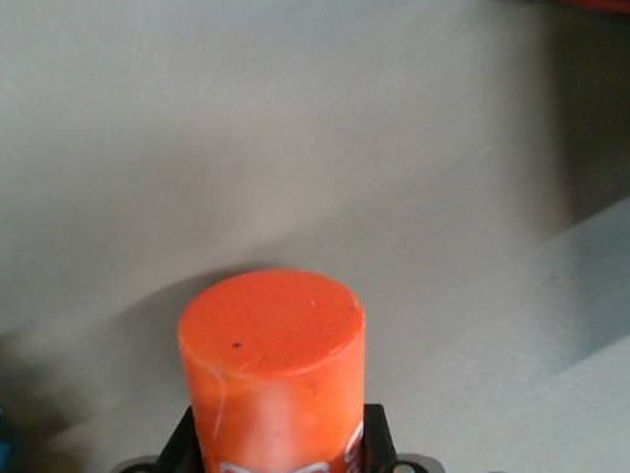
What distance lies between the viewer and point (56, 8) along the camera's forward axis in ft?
0.41

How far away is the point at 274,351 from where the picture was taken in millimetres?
114

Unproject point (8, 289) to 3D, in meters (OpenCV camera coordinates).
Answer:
(-0.090, 0.015, 0.145)

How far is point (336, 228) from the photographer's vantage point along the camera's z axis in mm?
169

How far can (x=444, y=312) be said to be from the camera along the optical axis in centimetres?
19.4

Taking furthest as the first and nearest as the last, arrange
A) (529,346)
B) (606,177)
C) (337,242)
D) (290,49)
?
(529,346) > (606,177) > (337,242) > (290,49)

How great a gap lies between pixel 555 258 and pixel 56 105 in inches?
7.30

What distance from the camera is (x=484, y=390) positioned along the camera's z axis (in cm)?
21.5

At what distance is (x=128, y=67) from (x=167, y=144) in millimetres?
23

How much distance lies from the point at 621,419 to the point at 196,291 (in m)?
0.23

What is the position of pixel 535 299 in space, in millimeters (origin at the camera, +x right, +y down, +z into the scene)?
(92, 26, 206)

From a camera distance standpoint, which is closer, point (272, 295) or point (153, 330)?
point (272, 295)

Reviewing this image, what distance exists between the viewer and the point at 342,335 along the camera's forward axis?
0.12 m

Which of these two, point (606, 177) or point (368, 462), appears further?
point (606, 177)

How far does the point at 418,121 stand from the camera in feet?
0.54

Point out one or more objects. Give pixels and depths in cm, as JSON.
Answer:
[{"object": "held cylinder", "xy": [272, 365], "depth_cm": 11.0}]

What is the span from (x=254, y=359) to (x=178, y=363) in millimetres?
68

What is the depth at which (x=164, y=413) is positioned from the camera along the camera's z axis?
0.17 metres
